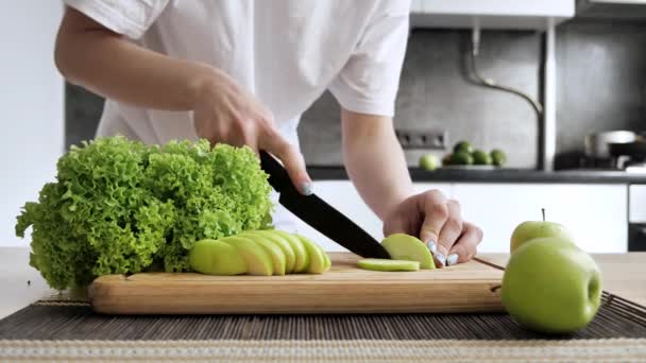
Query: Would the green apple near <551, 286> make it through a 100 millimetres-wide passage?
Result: yep
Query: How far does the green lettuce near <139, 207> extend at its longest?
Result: Probably 235 millimetres.
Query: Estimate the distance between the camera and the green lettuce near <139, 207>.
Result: The camera is 1070 millimetres from the green lettuce near <139, 207>.
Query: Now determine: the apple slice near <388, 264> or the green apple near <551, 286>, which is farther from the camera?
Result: Farther: the apple slice
